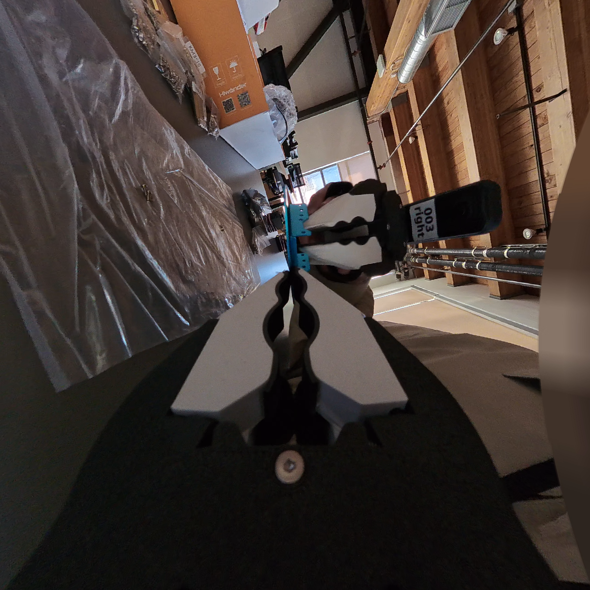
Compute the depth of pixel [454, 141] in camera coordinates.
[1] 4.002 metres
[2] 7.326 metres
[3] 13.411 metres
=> 1
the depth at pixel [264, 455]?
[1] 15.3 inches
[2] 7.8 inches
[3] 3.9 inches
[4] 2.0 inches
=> 4
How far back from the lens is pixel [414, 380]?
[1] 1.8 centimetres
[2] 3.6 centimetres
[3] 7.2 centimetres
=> 3
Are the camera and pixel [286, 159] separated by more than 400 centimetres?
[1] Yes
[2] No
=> 2
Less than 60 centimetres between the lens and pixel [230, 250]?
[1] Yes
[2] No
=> 1
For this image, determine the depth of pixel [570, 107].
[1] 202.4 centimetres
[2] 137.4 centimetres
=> 1
